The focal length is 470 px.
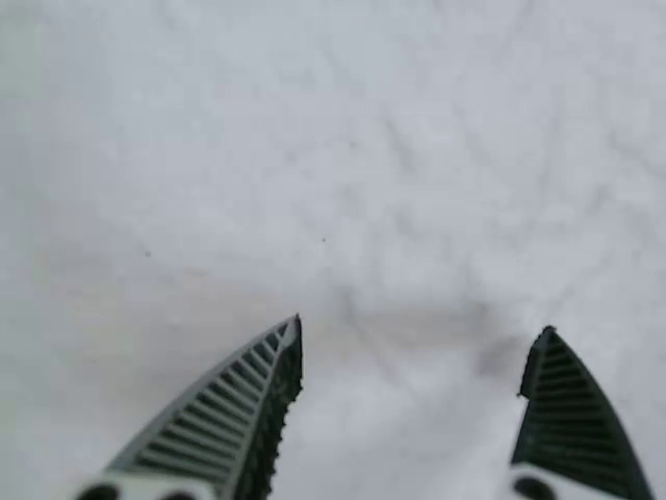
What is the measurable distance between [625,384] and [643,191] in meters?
0.055

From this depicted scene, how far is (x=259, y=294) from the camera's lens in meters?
0.126

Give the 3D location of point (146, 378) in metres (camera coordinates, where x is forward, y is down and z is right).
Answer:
(0.135, 0.038, -0.050)

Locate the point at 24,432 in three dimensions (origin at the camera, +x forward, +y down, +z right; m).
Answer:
(0.143, 0.057, -0.090)

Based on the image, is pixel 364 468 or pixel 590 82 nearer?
pixel 590 82

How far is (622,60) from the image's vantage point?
106mm

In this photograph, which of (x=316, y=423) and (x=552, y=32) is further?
(x=316, y=423)

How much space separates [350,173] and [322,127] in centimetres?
1.3

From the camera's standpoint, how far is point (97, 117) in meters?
0.112

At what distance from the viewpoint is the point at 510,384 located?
0.433 ft

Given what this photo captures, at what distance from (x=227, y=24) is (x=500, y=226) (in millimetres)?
80

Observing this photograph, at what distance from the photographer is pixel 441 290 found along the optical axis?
0.124m

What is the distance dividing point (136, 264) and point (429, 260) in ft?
0.250

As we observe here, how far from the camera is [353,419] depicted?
138 mm

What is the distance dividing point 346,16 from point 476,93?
0.034 meters

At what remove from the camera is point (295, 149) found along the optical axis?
114mm

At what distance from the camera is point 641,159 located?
112mm

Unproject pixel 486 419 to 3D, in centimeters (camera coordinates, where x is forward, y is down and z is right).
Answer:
(13.6, 5.0, 4.7)

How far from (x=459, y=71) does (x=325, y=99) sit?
0.102ft

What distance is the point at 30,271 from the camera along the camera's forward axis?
125mm

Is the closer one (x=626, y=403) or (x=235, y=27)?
(x=235, y=27)
